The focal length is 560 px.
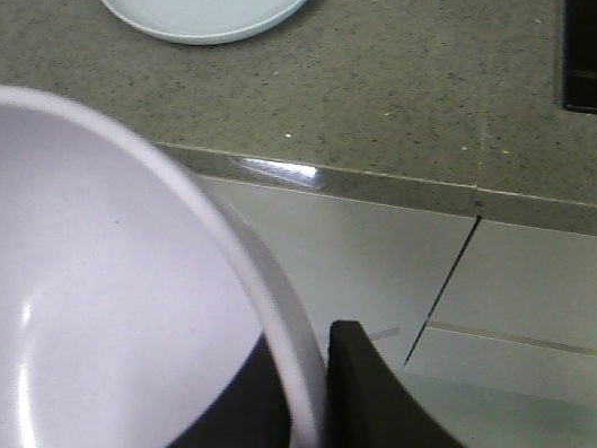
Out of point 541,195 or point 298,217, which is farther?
point 298,217

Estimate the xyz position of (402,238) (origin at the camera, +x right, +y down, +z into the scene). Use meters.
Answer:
(0.099, 0.014, 0.529)

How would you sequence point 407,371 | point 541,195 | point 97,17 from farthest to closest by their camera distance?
point 407,371 → point 97,17 → point 541,195

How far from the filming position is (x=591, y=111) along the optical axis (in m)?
0.458

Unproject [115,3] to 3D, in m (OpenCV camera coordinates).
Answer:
(-0.169, -0.204, 0.526)

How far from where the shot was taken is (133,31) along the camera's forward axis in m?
0.536

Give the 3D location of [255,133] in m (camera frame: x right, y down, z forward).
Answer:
(-0.036, -0.076, 0.468)

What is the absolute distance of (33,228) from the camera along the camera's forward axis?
156 millimetres

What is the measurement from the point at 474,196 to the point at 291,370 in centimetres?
38.3

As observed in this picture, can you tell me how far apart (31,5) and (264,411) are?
24.05 inches

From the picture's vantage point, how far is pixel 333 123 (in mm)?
469

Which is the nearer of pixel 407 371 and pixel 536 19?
pixel 536 19

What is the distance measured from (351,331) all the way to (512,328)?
0.654 metres

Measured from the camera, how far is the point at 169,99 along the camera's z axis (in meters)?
0.494

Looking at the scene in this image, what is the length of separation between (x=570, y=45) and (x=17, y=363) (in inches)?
19.64

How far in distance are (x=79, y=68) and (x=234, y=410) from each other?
20.13 inches

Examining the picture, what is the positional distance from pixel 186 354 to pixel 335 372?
0.213ft

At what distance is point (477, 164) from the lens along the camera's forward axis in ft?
1.460

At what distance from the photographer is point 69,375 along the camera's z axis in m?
0.163

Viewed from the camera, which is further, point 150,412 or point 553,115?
point 553,115

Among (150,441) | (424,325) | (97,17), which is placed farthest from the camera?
(424,325)

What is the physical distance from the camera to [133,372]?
157 mm

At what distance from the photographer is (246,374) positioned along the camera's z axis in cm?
9.3
